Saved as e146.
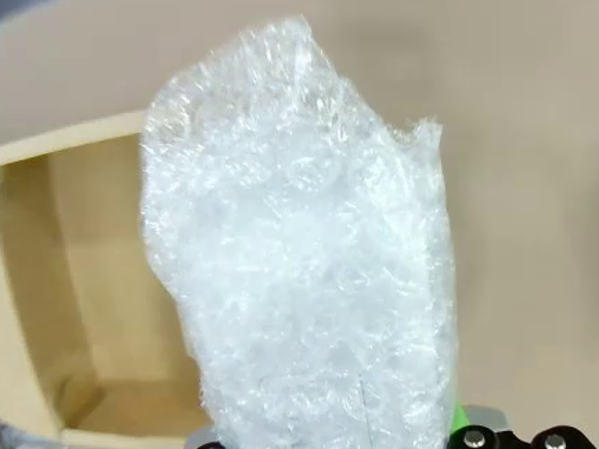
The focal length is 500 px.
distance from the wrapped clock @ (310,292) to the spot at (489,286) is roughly 32.4 cm
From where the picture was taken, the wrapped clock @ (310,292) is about 9.1 cm away.
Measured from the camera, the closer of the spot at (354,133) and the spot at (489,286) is the spot at (354,133).
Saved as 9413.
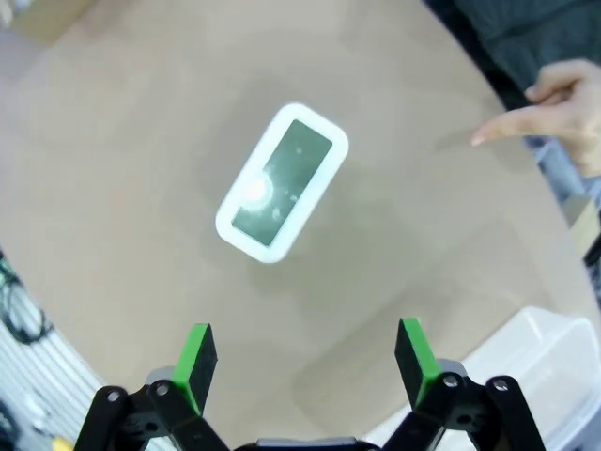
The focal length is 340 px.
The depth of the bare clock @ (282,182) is 29.2 cm.
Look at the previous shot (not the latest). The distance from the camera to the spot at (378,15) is 35.0 cm.
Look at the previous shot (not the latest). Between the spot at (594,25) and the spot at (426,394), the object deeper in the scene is the spot at (594,25).
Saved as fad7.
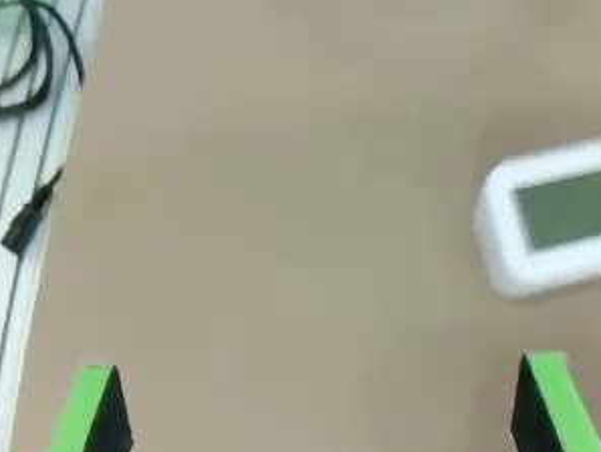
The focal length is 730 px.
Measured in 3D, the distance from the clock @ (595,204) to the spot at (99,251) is 30.1 cm.
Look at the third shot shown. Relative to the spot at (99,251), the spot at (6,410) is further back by 9.9 cm.
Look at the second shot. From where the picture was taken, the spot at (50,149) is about 31.7 cm away.
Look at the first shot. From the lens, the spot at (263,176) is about 8.9 cm away.
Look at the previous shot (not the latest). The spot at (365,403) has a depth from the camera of 37.8 cm.
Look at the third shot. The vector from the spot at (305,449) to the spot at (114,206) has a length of 19.1 cm.
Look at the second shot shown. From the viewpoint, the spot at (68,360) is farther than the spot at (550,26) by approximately 20.8 cm.
